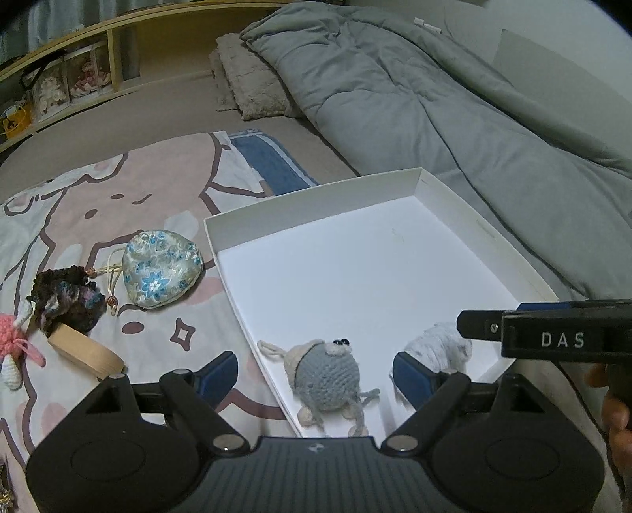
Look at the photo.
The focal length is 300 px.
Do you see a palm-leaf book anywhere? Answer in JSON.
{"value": false}
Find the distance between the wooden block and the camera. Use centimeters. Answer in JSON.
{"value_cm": 18.9}
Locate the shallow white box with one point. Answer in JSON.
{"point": [446, 197]}
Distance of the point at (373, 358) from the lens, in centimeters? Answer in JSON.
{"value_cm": 25.5}
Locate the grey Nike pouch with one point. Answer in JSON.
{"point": null}
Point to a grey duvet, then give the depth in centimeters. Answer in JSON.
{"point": [434, 98], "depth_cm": 42.9}
